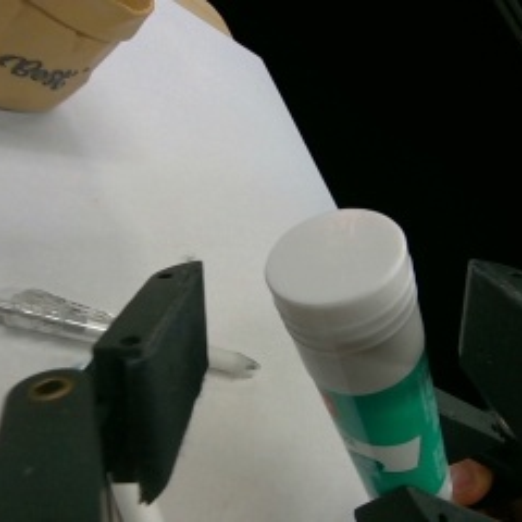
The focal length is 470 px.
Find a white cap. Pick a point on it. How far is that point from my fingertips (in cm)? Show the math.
Where the fingertips would meet: pixel (337, 292), depth ≈ 11.4 cm
White cap: pixel (340, 281), depth ≈ 8.2 cm
Forward = object depth - fingertip depth = 8.2 - 11.4 = -3.2 cm
Right of the fingertips ≈ -0.2 cm
Down from the fingertips ≈ -0.4 cm
Distance = √(forward² + right² + down²) = √((-3.2)² + (-0.2)² + (-0.4)²) = 3.2 cm
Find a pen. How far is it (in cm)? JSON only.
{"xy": [38, 309], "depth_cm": 17.7}
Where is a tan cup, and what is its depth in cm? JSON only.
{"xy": [5, 53], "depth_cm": 18.1}
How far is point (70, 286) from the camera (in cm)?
20.1
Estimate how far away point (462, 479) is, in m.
0.180
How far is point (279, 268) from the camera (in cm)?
8.9
